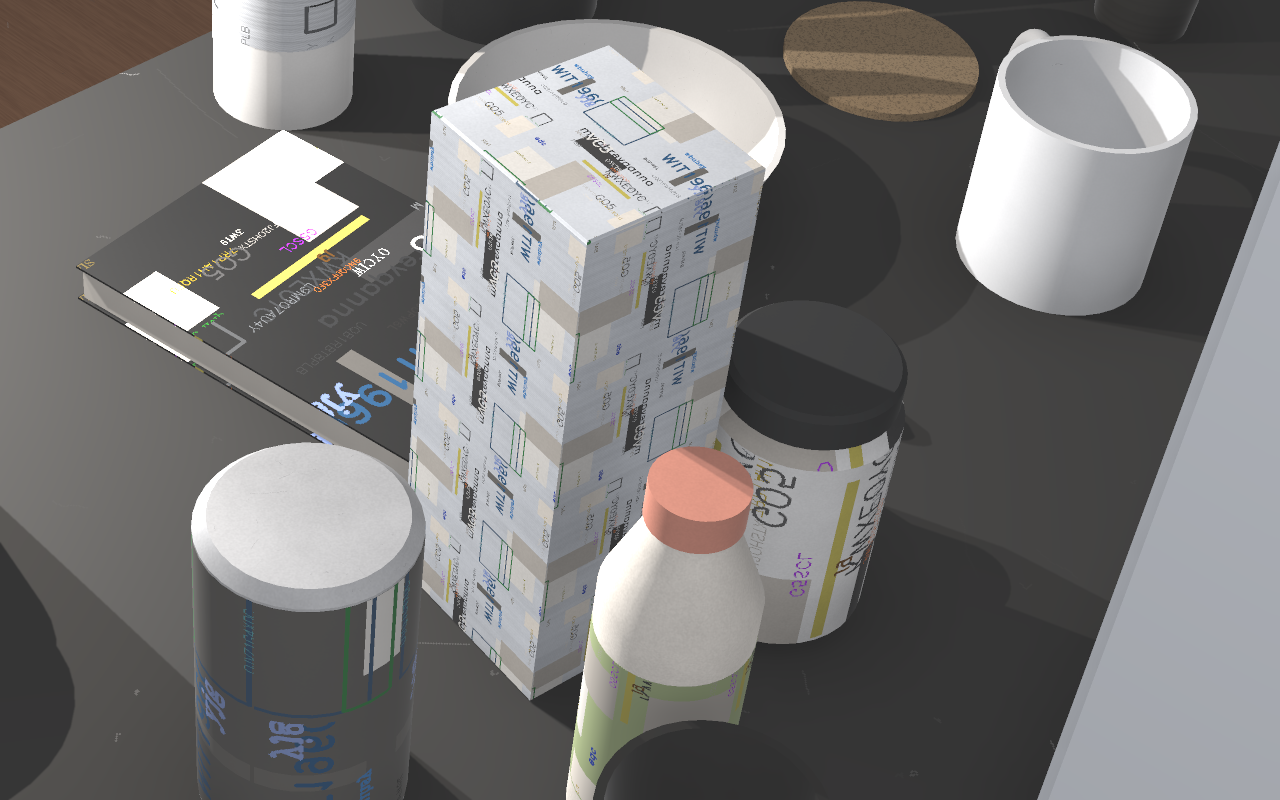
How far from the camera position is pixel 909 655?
808 mm

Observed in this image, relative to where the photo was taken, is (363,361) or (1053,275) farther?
(1053,275)

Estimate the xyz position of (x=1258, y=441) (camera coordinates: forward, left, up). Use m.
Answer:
(0.570, -0.152, -0.010)

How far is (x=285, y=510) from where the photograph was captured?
0.657 meters

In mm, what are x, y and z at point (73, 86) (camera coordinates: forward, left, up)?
(2069, 505, 280)

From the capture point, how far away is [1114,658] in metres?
0.636

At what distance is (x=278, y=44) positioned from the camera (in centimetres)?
96.0

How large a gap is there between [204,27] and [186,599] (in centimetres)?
145.2

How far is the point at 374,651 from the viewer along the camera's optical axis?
659mm

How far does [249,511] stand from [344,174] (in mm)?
315

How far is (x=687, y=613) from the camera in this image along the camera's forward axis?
25.93 inches

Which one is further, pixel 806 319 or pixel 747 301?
pixel 747 301

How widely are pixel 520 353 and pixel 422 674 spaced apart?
0.461ft

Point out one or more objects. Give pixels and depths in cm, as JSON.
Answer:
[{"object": "jar", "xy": [812, 455], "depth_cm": 74.1}, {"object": "mug", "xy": [1066, 193], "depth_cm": 91.7}]

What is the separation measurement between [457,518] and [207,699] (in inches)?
4.60

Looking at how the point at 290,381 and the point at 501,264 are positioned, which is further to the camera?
the point at 290,381

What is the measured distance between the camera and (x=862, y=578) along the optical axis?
0.802 m

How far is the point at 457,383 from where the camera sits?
2.394ft
